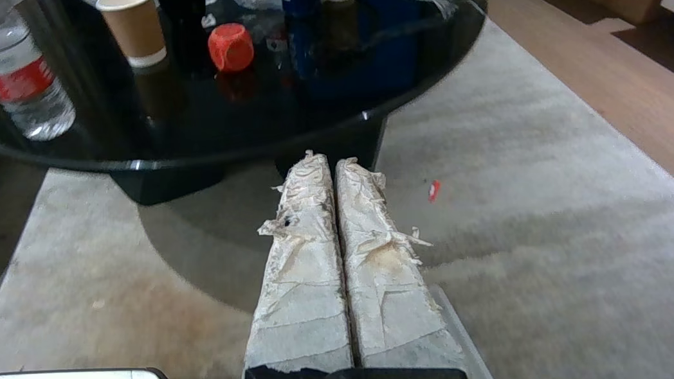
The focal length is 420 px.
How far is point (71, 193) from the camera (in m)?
1.10
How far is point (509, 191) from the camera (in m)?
0.93
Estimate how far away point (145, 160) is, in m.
0.47
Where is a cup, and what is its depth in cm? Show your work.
Pixel: (127, 6)
Edge pixels: (112, 32), (159, 21)
Span in the image = sqrt((159 - 112)**2 + (32 - 21)**2) = 48 px
Physical span ~ 6.8 cm
Distance = focal length * physical span / span in the image = 420 * 6.8 / 48 = 59.5 cm
